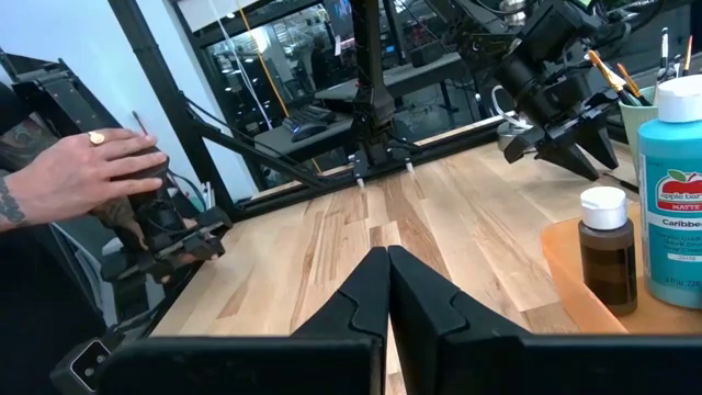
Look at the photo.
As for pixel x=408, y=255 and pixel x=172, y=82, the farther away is pixel x=172, y=82.
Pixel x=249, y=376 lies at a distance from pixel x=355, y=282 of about 44 millimeters.
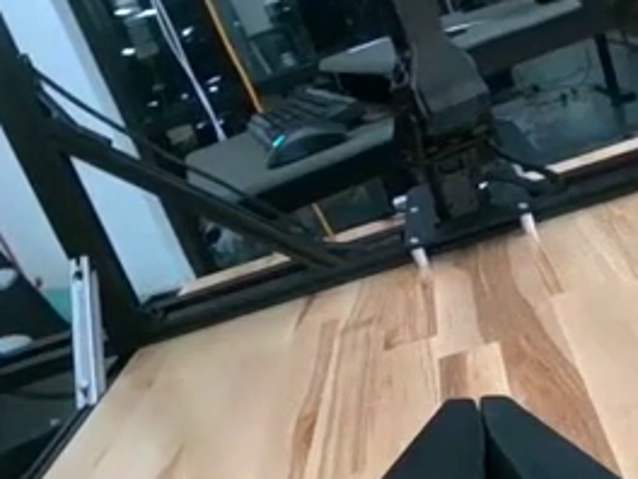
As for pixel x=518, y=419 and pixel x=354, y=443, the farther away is pixel x=354, y=443.
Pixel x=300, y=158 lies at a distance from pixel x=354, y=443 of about 722 millimeters.
